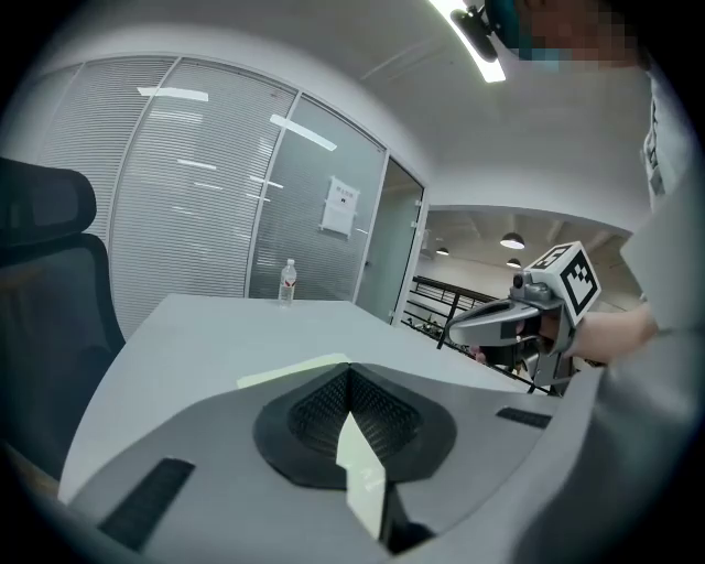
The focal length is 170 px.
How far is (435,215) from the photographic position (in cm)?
362.4

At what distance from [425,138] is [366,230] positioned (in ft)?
6.11

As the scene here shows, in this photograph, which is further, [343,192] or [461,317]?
[343,192]

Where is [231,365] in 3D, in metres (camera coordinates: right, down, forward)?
(-0.279, 0.194, 0.321)

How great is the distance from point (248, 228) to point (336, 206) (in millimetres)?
753

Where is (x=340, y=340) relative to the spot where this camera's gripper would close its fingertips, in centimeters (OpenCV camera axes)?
(-4.0, 15.4, 46.7)

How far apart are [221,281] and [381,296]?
1.86 m

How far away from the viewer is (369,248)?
1924 mm

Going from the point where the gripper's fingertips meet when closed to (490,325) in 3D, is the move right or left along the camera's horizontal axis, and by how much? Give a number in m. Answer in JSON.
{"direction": "right", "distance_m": 0.137}

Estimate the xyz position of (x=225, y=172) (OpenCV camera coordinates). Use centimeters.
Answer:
(-82.2, -73.4, 82.2)

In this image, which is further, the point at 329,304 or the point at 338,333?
the point at 329,304

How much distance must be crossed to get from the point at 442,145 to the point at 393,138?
4.089 ft

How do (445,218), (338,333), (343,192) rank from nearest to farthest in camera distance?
(338,333)
(343,192)
(445,218)

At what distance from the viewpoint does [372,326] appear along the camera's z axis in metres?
0.78

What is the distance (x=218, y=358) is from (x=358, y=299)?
1813 millimetres

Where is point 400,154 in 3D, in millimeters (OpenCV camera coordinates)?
(607, -1549, 1661)

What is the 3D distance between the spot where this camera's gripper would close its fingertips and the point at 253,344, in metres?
0.45

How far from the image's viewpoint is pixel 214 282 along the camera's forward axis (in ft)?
3.18

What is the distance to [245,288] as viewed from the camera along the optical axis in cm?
110.6

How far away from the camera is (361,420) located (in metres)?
0.08

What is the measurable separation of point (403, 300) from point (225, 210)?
7.533 ft

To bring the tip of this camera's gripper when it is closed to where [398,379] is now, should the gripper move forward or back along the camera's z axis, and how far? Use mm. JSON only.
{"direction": "back", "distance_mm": 33}

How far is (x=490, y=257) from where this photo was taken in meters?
3.76

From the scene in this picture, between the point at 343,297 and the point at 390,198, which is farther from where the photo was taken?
the point at 390,198

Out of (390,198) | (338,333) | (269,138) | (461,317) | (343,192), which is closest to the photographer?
(461,317)

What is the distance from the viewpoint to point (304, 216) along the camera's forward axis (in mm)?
1253

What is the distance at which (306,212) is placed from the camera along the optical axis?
125.3 centimetres
